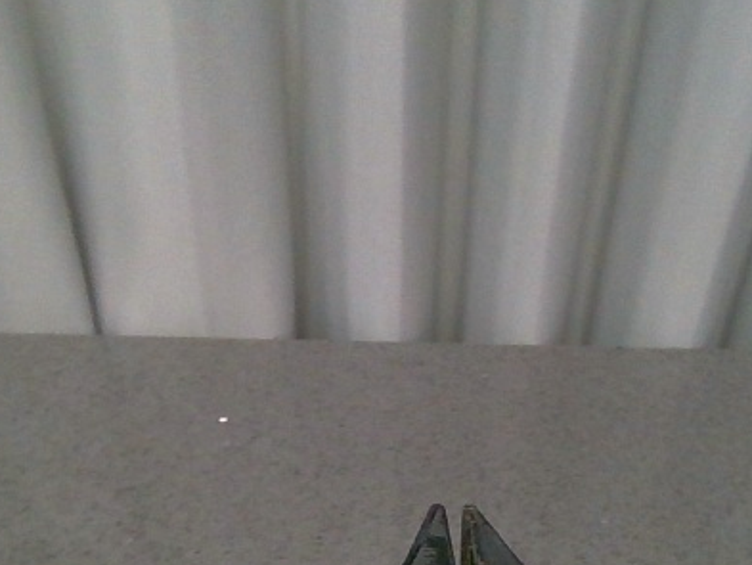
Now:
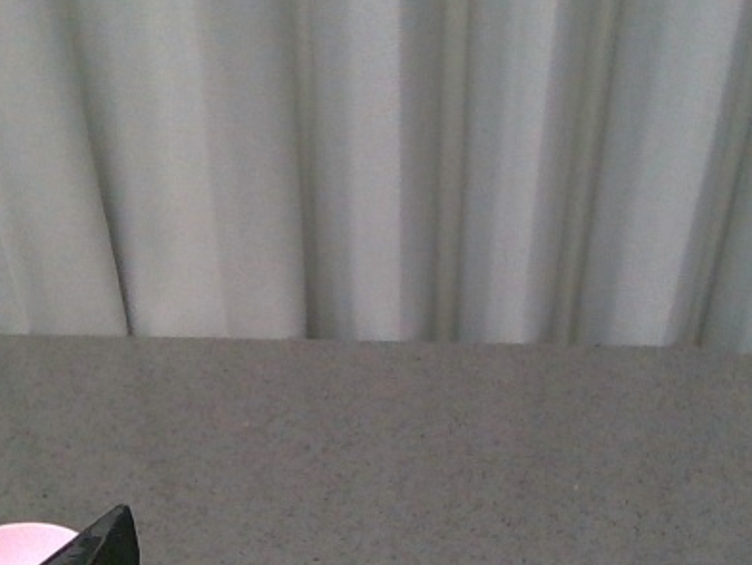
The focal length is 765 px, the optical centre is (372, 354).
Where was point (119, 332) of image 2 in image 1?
[85, 330]
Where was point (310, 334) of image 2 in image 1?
[300, 333]
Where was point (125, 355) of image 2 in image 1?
[91, 357]
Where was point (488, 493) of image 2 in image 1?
[505, 529]
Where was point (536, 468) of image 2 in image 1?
[558, 498]
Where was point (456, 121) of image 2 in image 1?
[466, 96]
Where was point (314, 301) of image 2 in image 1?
[304, 297]
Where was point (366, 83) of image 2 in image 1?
[365, 51]
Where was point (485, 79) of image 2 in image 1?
[500, 48]
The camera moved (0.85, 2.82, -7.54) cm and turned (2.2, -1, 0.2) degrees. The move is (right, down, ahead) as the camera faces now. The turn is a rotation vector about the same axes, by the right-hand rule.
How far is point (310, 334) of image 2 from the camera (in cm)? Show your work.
Match in image 1: (300, 333)
Lens distortion: small
Without the rotation = (300, 333) rotated by (-2.2, 1, -0.2) degrees = (313, 363)
Shift in y = 363 - 334 = 29 px
Pixels from centre = 363 - 354 = 9 px
Depth = (focal length · move down - pixels from centre · move ahead) / shift = (765 · 2.82 - 9 · (-7.54)) / 29 = (2157.3 - (-67.86)) / 29 = 2225.16 / 29 = 76.7 cm
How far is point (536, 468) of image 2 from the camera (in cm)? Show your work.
Match in image 1: (558, 498)
Lens distortion: small
Without the rotation = (558, 498) rotated by (-2.2, 1, -0.2) degrees = (574, 529)
Shift in y = 529 - 468 = 61 px
Pixels from centre = 529 - 354 = 175 px
Depth = (focal length · move down - pixels from centre · move ahead) / shift = (765 · 2.82 - 175 · (-7.54)) / 61 = (2157.3 - (-1319.5)) / 61 = 3476.8 / 61 = 57.0 cm
